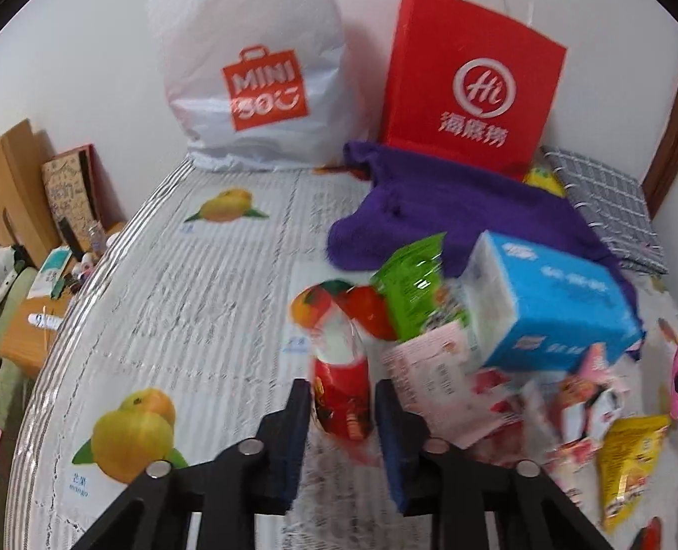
Say the depth of the spot at pixel [260, 275].

Approx. 23.7 centimeters

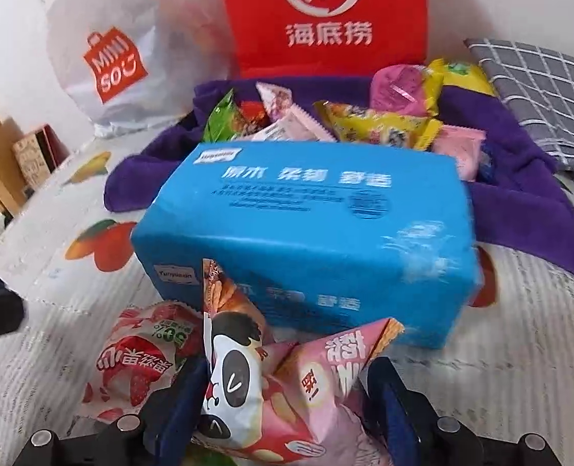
Say the depth of the spot at pixel [95, 189].

Approx. 30.1 centimeters

